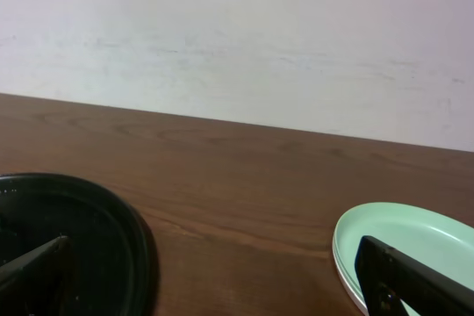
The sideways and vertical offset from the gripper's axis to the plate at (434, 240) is 10.1 in right and 5.9 in down.
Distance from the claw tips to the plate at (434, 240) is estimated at 13.7 in.
